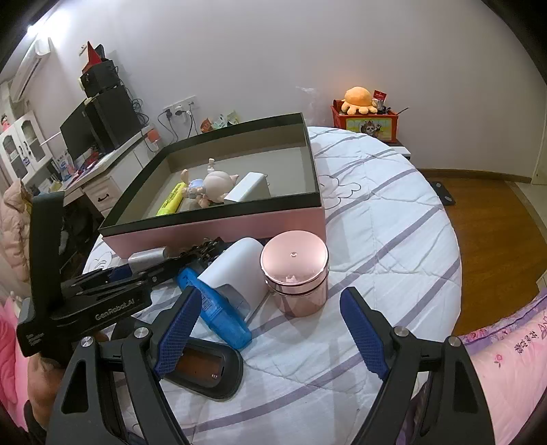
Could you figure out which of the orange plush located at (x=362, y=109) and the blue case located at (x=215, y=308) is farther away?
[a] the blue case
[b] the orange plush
[b] the orange plush
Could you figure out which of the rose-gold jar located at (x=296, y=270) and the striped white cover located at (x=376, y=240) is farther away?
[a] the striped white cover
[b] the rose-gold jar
[a] the striped white cover
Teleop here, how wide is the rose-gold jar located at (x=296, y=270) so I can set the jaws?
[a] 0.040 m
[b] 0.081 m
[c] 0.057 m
[a] 0.040 m
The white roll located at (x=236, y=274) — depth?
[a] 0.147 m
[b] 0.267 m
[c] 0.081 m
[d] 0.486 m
[a] 0.147 m
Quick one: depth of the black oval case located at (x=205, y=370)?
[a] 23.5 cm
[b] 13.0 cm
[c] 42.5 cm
[b] 13.0 cm
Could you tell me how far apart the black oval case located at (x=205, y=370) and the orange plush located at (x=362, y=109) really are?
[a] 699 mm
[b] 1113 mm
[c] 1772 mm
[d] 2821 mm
[b] 1113 mm
